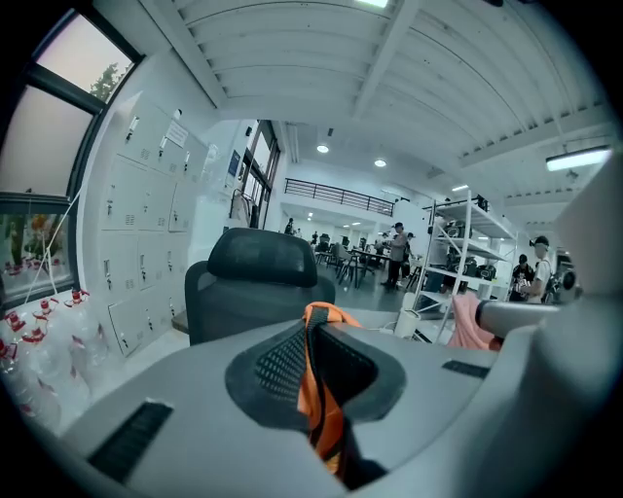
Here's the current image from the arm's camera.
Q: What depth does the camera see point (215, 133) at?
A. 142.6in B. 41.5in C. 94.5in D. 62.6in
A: D. 62.6in
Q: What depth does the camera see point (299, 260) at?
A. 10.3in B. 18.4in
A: B. 18.4in
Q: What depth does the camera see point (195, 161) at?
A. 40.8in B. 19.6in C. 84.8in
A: A. 40.8in
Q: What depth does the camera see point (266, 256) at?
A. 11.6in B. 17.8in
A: B. 17.8in
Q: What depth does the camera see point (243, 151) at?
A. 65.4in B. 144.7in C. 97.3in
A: C. 97.3in
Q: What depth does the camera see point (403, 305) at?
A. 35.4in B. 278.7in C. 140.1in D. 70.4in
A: D. 70.4in
